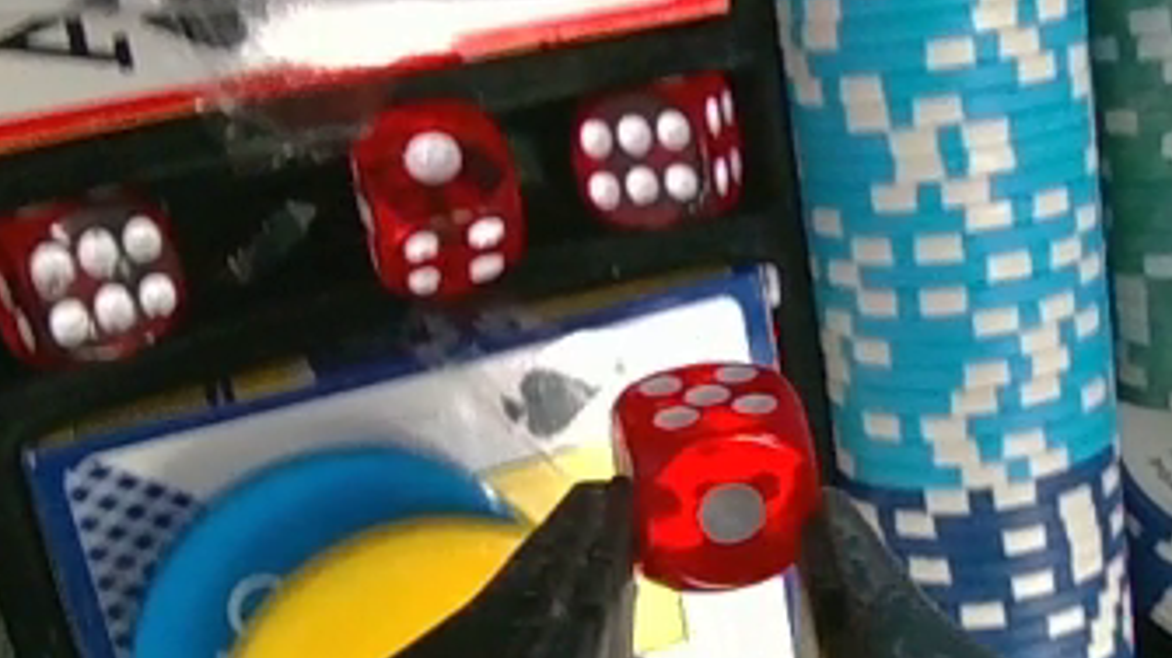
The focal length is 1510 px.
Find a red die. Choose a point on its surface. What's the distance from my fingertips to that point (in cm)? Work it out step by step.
Where the fingertips would meet: at (709, 514), depth ~ 14.9 cm
Red die: at (708, 421), depth ~ 14.0 cm
Ahead = object depth - fingertip depth = 14.0 - 14.9 = -0.9 cm
Right of the fingertips ~ 0.0 cm
Down from the fingertips ~ -1.0 cm
Distance = sqrt(ahead**2 + right**2 + down**2) = sqrt((-0.9)**2 + 0.0**2 + (-1.0)**2) = 1.3 cm
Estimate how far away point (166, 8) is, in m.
0.157
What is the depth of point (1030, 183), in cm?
18.3
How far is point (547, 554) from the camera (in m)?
0.120
